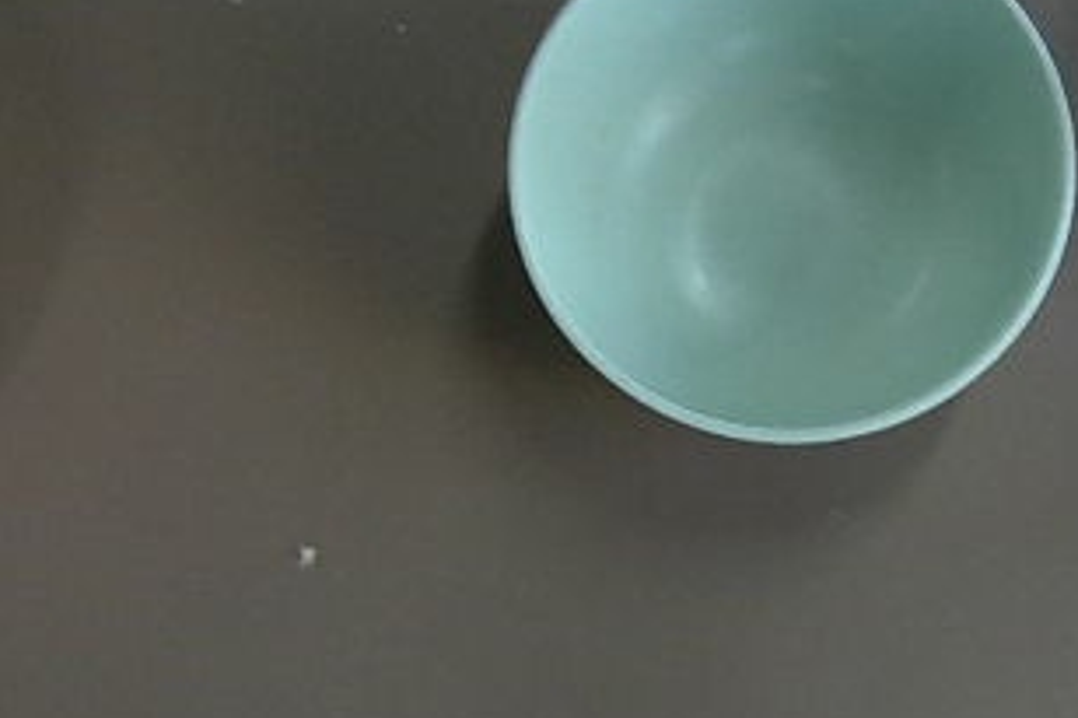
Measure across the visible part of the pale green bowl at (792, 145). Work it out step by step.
Actual size ≈ 13.3 cm
Edge pixels: (512, 169), (1072, 169)
Apparent size = 1072 − 512 = 560 px
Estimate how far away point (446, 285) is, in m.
0.439
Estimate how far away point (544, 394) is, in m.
0.436
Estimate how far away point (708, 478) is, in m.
0.433
